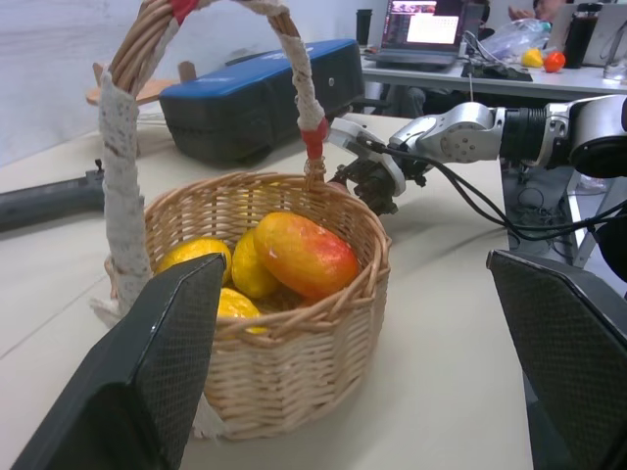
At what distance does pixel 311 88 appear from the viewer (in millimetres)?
270

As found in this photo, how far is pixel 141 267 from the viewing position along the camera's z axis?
18.0cm

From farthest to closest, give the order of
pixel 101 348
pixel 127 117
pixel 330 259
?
pixel 330 259 → pixel 127 117 → pixel 101 348

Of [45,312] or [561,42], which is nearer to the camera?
[45,312]

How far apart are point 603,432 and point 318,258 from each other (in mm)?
215

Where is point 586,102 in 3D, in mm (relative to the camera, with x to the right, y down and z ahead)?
(267, -130, 367)

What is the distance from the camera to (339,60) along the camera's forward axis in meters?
0.660

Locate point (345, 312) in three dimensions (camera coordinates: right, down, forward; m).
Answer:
(0.019, 0.041, 0.209)

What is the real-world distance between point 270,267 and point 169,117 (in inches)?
15.88

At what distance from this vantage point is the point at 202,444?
247 mm

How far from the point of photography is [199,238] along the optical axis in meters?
0.319

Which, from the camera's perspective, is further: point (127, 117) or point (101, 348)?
point (127, 117)

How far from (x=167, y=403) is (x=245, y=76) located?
57.8 cm

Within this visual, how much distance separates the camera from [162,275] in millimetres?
79

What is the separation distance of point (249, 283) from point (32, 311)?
215 millimetres

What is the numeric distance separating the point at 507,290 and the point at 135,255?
0.151 metres

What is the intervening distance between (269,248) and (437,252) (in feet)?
0.732

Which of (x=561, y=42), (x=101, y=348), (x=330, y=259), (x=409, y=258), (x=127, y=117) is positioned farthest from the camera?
(x=561, y=42)

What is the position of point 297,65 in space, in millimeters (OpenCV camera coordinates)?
(-9, -113, 254)

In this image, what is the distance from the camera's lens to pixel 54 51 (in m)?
0.707

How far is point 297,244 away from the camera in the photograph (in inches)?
11.09

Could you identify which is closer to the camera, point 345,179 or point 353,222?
point 353,222

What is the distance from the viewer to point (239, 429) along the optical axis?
22.9 cm
